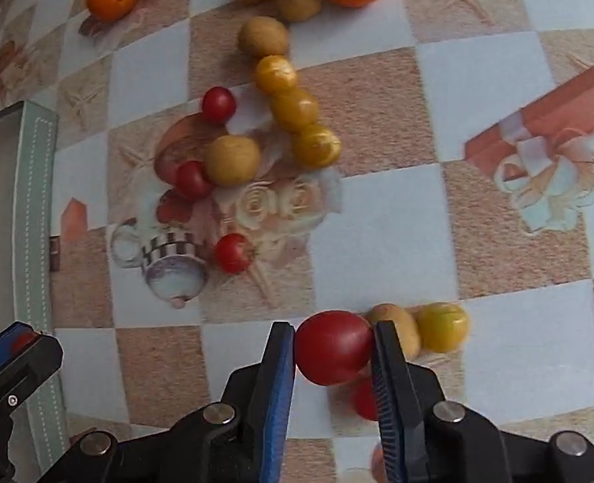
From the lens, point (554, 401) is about 155 millimetres away.
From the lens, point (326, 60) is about 203 millimetres away.
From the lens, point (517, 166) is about 168 millimetres away.
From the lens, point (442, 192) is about 179 millimetres away.
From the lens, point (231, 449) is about 71 millimetres away.
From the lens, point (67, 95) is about 271 millimetres away.
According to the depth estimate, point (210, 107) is 205 millimetres from the camera.
